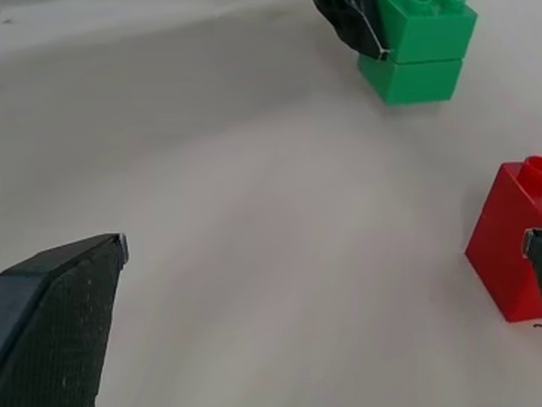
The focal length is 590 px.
How far does the camera sit from point <337, 277>?
about 7.4 inches
For the log: distance between point <443, 303> and point <426, 363>?
about 1.0 inches
delta depth point <129, 28> vs point <426, 363>?
about 6.3 inches
Distance from camera to point <207, 297>: does it exceed 4 inches? Reply YES or NO.
YES
Compute the depth of point <443, 303> in camera coordinates.
about 7.2 inches
From the camera, how far is point <437, 205>?
about 8.8 inches
How far off is point <398, 272> from whoever took this picture?
about 7.6 inches
Measure how far point <129, 28> and point <437, 205> are from each other.
about 7.8 inches
